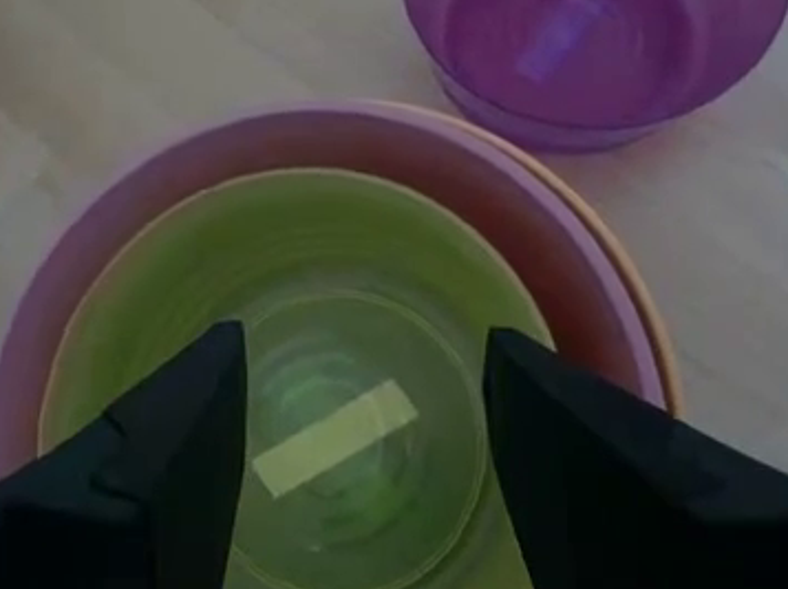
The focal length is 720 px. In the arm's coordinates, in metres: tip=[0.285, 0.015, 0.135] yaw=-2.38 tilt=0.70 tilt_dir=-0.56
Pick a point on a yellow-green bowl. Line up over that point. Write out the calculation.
Yellow-green bowl: pixel (307, 367)
Where the gripper would land: (392, 404)
Gap right in the image ≈ -0.022 m
Gap up in the image ≈ 0.010 m
Image right, in the arm's axes = (cos(yaw), sin(yaw)) = (cos(-2.38), sin(-2.38)) = (-0.724, -0.690)
Image up, in the arm's axes = (-sin(yaw), cos(yaw)) = (0.690, -0.724)
Move = gap right × image right + gap up × image up = -0.022 × (-0.724, -0.690) + 0.010 × (0.690, -0.724) = (0.023, 0.008) m
Goal = tip + move = (0.285, 0.015) + (0.023, 0.008) = (0.308, 0.023) m
Distance to move = √(0.023² + 0.008²) = 0.024 m
Lined up before the move (within 0.02 m)? 0.024 ≥ 0.02, so no
